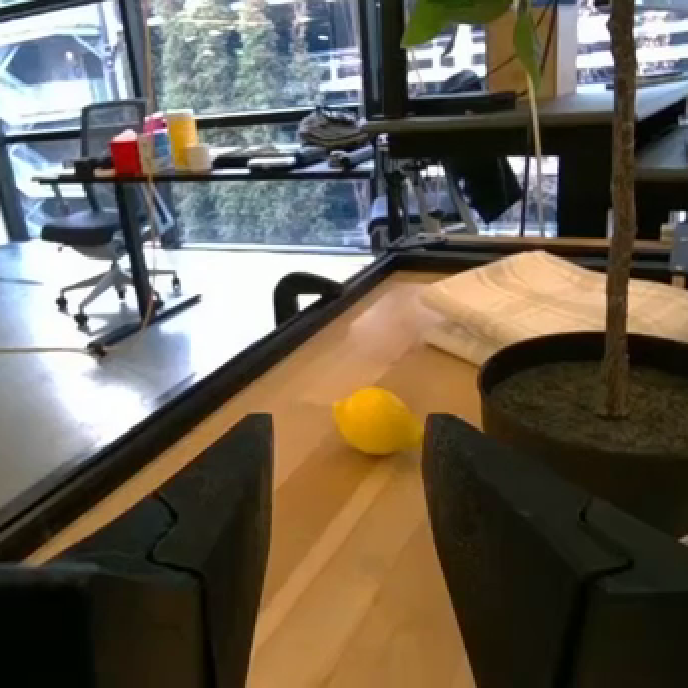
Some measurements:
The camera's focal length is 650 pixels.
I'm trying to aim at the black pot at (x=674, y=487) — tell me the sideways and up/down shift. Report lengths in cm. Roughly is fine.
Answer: right 13 centimeters and down 8 centimeters
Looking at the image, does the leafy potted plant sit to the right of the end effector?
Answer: yes
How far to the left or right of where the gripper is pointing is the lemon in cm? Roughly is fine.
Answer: right 4 centimeters
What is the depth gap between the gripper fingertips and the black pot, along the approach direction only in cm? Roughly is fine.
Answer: 11 centimeters
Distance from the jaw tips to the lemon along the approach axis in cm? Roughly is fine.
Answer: 28 centimeters
